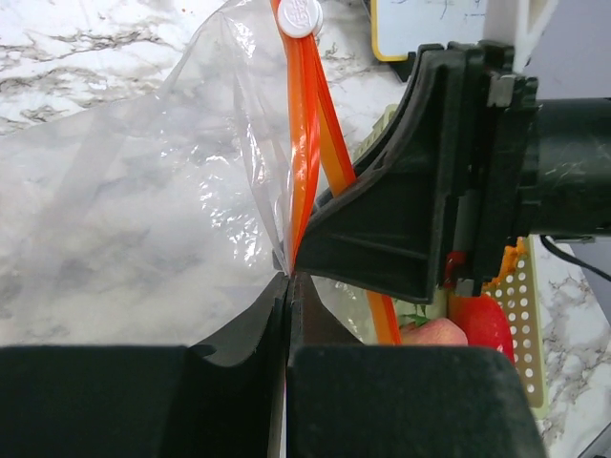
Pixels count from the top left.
Depth reading at pixel (183,82) in centimeters? No need to be exact. Number only.
=> 40
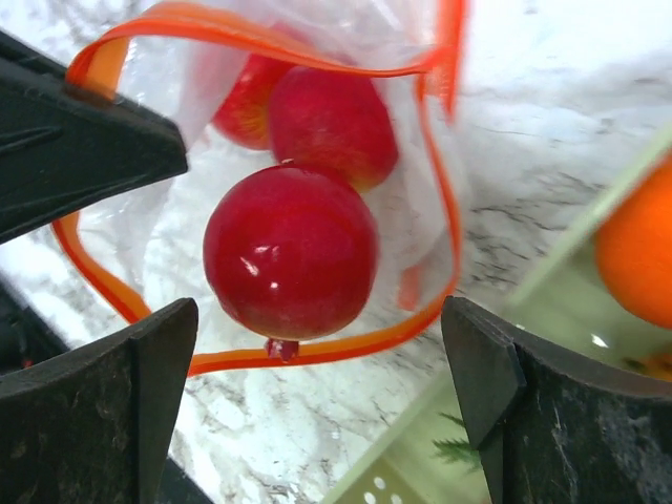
Depth reading at pixel (369,36) in centimeters? No need to be exact. Number only.
=> 26
